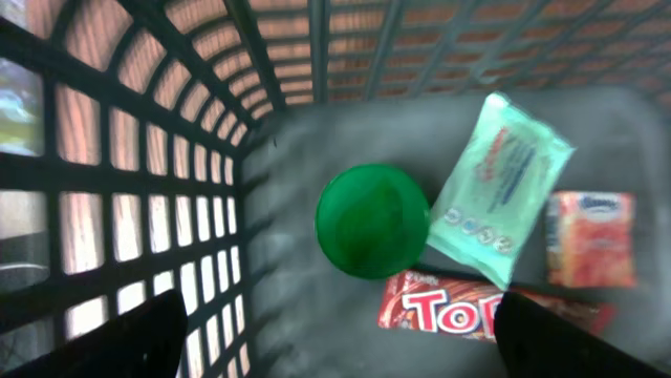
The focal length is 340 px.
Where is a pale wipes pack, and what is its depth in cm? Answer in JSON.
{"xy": [501, 189], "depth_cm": 25.9}
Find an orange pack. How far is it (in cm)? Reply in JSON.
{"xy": [590, 238], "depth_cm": 25.5}
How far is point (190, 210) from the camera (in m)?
0.19
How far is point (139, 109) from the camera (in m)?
0.14
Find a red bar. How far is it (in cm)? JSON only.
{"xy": [473, 308], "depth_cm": 25.6}
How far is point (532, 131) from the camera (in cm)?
26.4
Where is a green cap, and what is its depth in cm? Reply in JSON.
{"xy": [373, 219], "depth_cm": 19.0}
